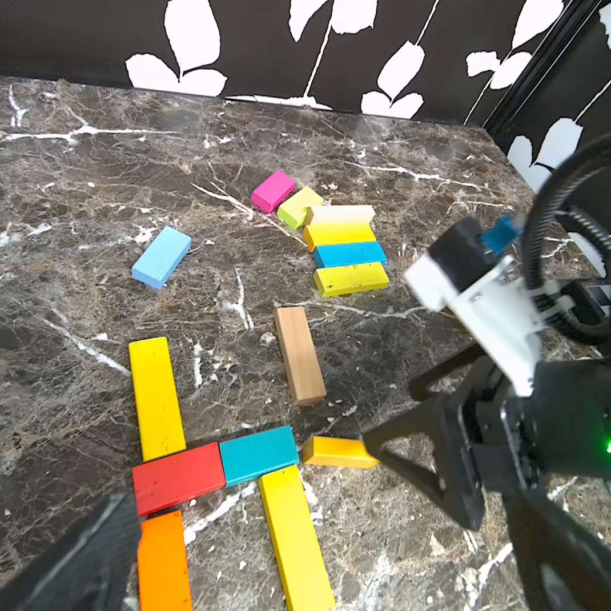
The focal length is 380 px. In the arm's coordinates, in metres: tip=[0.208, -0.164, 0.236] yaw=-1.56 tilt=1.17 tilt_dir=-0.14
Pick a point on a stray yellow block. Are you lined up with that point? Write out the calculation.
Stray yellow block: at (306, 586)
Spot straight below the gripper: (209, 576)
Error right in the image: about 0.066 m
Error up in the image: about -0.005 m
Image right, in the arm's axes = (cos(yaw), sin(yaw)) = (cos(-1.56), sin(-1.56)) = (0.011, -1.000)
Image up, in the arm's axes = (-sin(yaw), cos(yaw)) = (1.000, 0.011)
Move = error right * image right + error up * image up = 0.066 * (0.011, -1.000) + (-0.005) * (1.000, 0.011) = (-0.004, -0.066) m
Goal = tip + move = (0.208, -0.164) + (-0.004, -0.066) = (0.204, -0.230) m
Length of the move = sqrt((-0.004)^2 + (-0.066)^2) = 0.066 m
Lined up (within 0.02 m)? 0.066 >= 0.02, so no
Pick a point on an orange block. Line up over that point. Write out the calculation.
Orange block: at (162, 550)
Spot straight below the gripper: (209, 576)
Error right in the image: about -0.033 m
Error up in the image: about 0.011 m
Image right, in the arm's axes = (cos(yaw), sin(yaw)) = (cos(-1.56), sin(-1.56)) = (0.011, -1.000)
Image up, in the arm's axes = (-sin(yaw), cos(yaw)) = (1.000, 0.011)
Move = error right * image right + error up * image up = -0.033 * (0.011, -1.000) + 0.011 * (1.000, 0.011) = (0.011, 0.033) m
Goal = tip + move = (0.208, -0.164) + (0.011, 0.033) = (0.219, -0.131) m
Length of the move = sqrt(0.011^2 + 0.033^2) = 0.035 m
Lined up before moving (within 0.02 m)? 0.035 >= 0.02, so no
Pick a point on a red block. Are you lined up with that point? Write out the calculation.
Red block: at (173, 479)
Spot straight below the gripper: (209, 576)
Error right in the image: about -0.035 m
Error up in the image: about 0.052 m
Image right, in the arm's axes = (cos(yaw), sin(yaw)) = (cos(-1.56), sin(-1.56)) = (0.011, -1.000)
Image up, in the arm's axes = (-sin(yaw), cos(yaw)) = (1.000, 0.011)
Move = error right * image right + error up * image up = -0.035 * (0.011, -1.000) + 0.052 * (1.000, 0.011) = (0.052, 0.036) m
Goal = tip + move = (0.208, -0.164) + (0.052, 0.036) = (0.260, -0.128) m
Length of the move = sqrt(0.052^2 + 0.036^2) = 0.063 m
Lined up (within 0.02 m)? 0.063 >= 0.02, so no
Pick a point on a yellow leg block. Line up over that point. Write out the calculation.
Yellow leg block: at (364, 277)
Spot straight below the gripper: (209, 576)
Error right in the image: about 0.129 m
Error up in the image: about 0.271 m
Image right, in the arm's axes = (cos(yaw), sin(yaw)) = (cos(-1.56), sin(-1.56)) = (0.011, -1.000)
Image up, in the arm's axes = (-sin(yaw), cos(yaw)) = (1.000, 0.011)
Move = error right * image right + error up * image up = 0.129 * (0.011, -1.000) + 0.271 * (1.000, 0.011) = (0.272, -0.126) m
Goal = tip + move = (0.208, -0.164) + (0.272, -0.126) = (0.480, -0.290) m
Length of the move = sqrt(0.272^2 + (-0.126)^2) = 0.300 m
Lined up before moving (within 0.02 m)? 0.300 >= 0.02, so no
